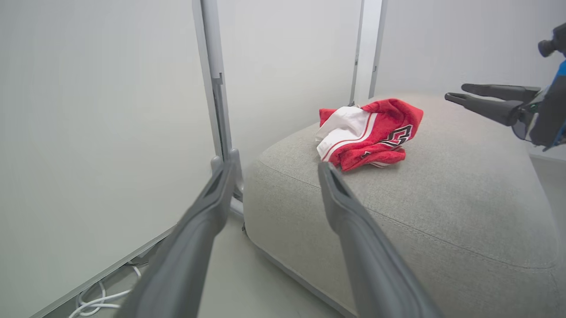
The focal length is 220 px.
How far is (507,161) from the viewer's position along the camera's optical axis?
1.311 feet

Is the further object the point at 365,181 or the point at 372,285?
the point at 365,181

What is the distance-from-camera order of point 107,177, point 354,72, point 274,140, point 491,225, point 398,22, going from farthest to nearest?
point 354,72 > point 398,22 > point 274,140 > point 107,177 > point 491,225

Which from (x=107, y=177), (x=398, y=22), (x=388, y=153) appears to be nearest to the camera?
(x=388, y=153)

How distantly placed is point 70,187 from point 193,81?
1.242 feet

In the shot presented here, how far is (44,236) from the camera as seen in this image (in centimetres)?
41.8

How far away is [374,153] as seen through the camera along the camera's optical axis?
0.379 m

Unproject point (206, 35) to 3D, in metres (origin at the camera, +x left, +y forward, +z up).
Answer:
(0.217, 0.603, 0.332)

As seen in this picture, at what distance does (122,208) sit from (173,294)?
62.2cm

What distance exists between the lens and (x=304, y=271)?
0.452 metres

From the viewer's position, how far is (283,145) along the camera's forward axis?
53.7cm

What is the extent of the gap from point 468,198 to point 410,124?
0.477 ft

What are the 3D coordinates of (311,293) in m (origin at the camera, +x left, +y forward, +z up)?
(-0.073, 0.551, -0.366)

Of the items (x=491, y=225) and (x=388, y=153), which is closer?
(x=491, y=225)

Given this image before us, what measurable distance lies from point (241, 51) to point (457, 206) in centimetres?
68.5

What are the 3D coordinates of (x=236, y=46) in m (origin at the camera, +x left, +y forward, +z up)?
(0.148, 0.677, 0.335)

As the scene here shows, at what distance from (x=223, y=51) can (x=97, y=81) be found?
335mm

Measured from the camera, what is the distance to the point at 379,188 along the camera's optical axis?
0.358m

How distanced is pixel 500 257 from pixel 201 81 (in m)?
0.709

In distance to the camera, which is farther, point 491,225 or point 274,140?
point 274,140

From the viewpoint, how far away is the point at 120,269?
61.4cm

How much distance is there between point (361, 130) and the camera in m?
0.415

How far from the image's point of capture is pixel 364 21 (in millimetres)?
1197
